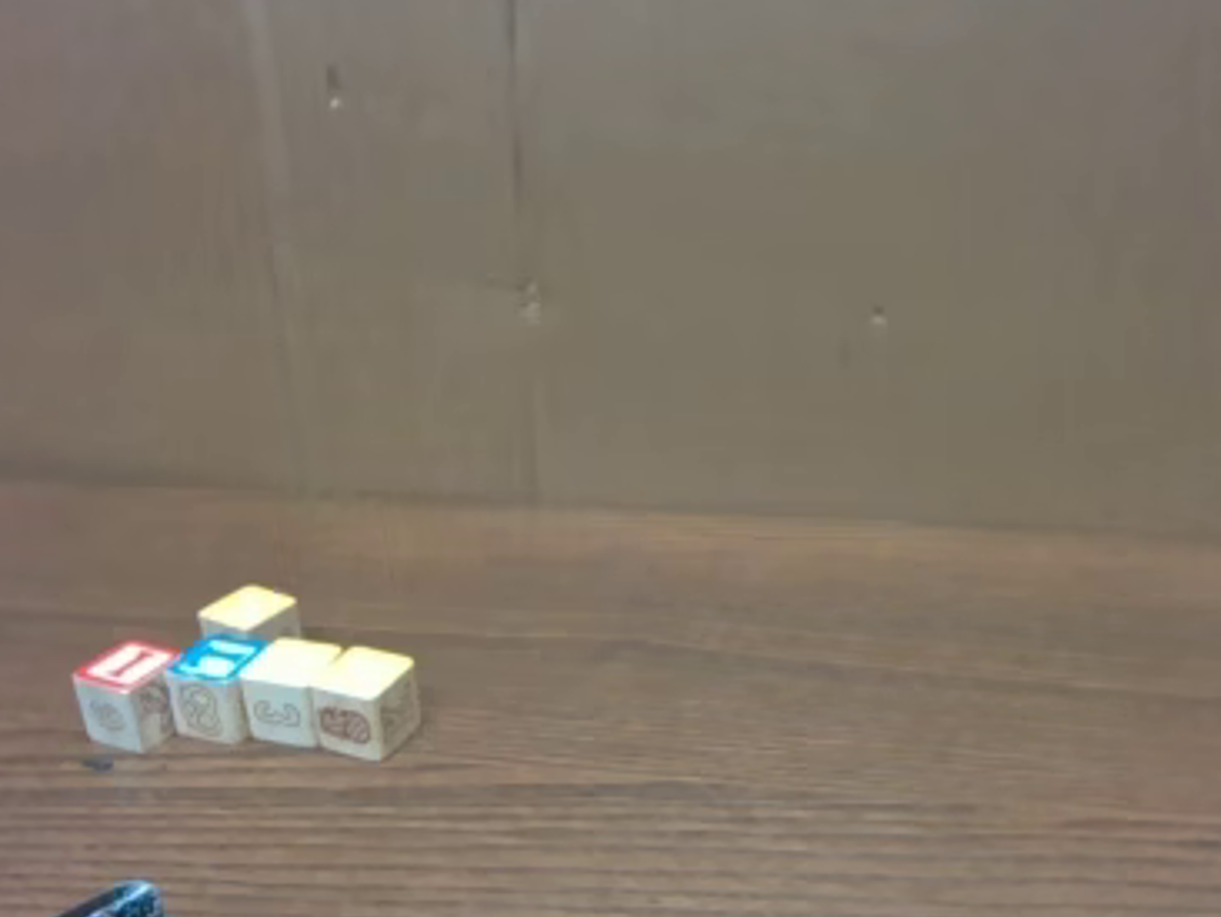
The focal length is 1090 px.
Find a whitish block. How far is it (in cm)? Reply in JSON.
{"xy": [125, 708], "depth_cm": 41.6}
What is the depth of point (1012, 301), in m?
0.566
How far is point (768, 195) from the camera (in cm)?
55.8
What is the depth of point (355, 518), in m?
0.632
